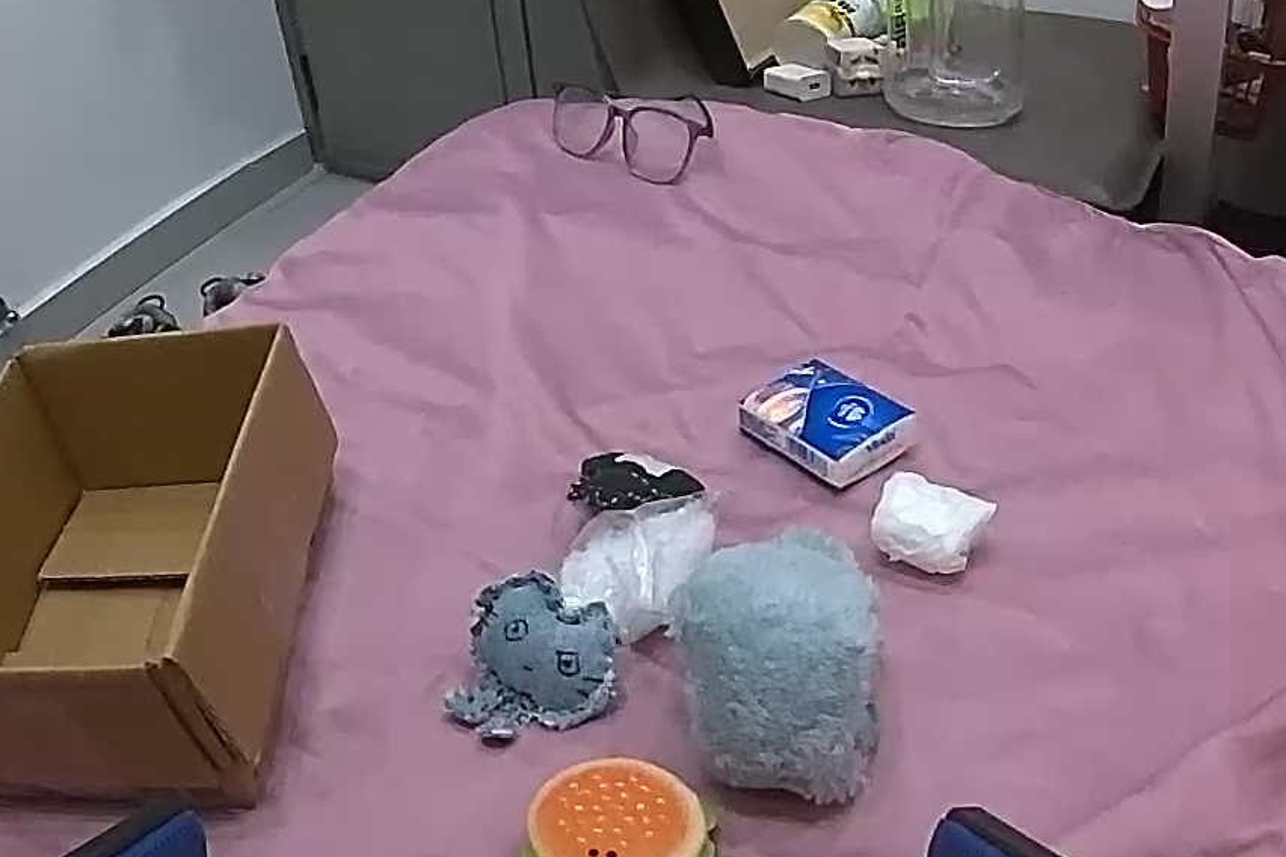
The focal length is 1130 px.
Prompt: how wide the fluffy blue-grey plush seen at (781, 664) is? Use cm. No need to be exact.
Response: 7

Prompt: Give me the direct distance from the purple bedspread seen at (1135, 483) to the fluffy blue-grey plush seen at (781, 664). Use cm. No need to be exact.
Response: 24

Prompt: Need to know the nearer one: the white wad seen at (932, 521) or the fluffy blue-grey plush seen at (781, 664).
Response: fluffy blue-grey plush

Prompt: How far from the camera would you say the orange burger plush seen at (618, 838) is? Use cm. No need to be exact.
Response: 36

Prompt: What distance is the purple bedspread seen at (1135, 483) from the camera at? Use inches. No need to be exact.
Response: 19

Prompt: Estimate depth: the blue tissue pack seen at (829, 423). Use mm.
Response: 508

